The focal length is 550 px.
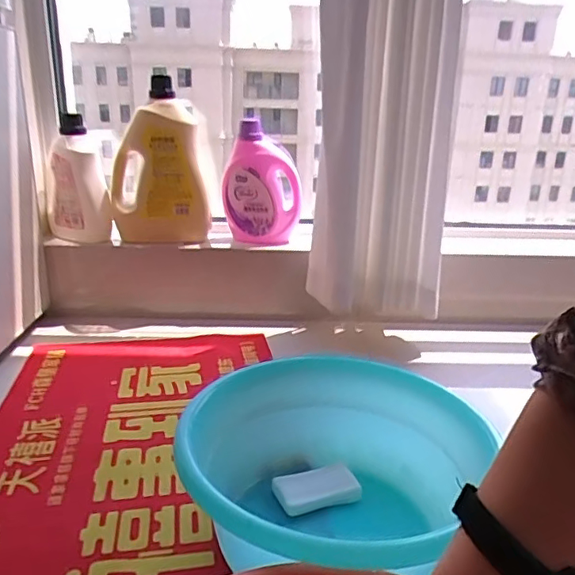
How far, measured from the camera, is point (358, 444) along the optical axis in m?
0.814

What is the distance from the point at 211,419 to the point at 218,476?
0.072 metres

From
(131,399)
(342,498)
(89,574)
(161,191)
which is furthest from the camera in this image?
(161,191)

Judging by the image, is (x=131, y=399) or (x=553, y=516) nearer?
(x=553, y=516)

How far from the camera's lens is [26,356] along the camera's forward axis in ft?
3.914

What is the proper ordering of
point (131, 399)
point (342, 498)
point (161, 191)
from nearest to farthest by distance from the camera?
point (342, 498) → point (131, 399) → point (161, 191)

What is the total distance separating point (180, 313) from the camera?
1.493m

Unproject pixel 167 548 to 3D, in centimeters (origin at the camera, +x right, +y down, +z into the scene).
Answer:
(-14.7, 31.9, 67.2)

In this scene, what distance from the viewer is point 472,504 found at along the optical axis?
342mm

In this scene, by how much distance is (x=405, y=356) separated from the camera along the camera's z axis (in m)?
1.264

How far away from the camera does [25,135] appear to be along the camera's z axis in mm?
1319

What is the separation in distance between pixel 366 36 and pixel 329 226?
0.367 meters

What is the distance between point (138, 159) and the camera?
140.3 centimetres

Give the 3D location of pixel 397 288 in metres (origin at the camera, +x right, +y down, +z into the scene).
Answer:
(0.237, 0.003, 1.180)

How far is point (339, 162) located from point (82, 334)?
28.58 inches

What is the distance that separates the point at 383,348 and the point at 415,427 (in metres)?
0.474

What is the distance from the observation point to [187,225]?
1.433m

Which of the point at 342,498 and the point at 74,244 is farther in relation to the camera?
the point at 74,244

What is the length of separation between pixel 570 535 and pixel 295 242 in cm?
112.8

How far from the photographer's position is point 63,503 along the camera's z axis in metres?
0.748

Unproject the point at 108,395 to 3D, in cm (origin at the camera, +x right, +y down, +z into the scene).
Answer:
(-33.3, 20.2, 102.5)

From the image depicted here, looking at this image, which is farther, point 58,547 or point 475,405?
point 475,405

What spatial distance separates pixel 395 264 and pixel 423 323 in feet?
0.908
